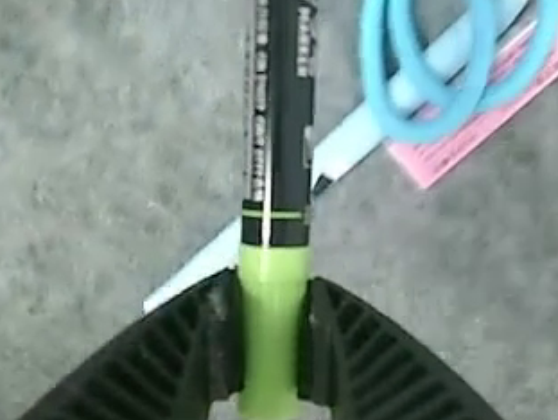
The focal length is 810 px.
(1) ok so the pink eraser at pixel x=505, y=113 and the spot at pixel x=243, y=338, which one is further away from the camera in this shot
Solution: the pink eraser at pixel x=505, y=113
